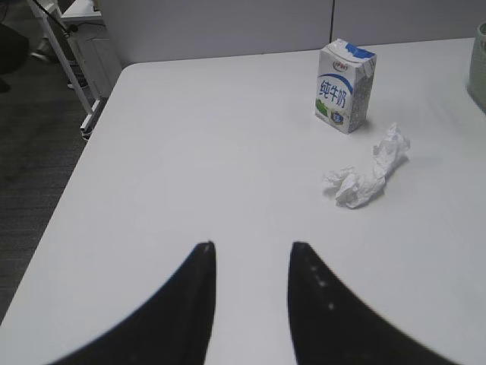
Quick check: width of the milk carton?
7.0 centimeters or so.

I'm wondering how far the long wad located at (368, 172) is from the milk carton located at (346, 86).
It's about 11.1 centimeters.

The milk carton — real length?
Approximately 11.2 centimeters.

